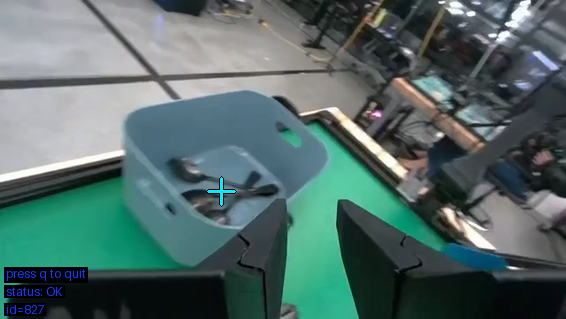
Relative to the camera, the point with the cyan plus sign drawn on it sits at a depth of 44.5 centimetres.
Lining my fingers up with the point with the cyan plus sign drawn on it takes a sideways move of 11.1 centimetres left.
